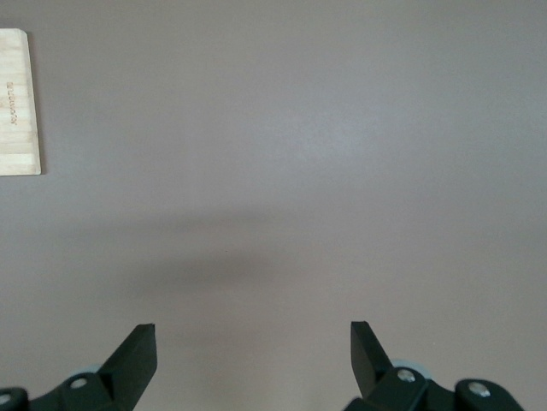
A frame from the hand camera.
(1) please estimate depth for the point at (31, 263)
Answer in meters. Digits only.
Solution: 0.594
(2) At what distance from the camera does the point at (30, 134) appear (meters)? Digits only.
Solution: 0.559
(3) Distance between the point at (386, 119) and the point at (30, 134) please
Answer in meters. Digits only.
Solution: 0.611
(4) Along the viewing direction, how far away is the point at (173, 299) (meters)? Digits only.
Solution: 0.602
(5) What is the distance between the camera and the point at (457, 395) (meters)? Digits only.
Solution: 0.098
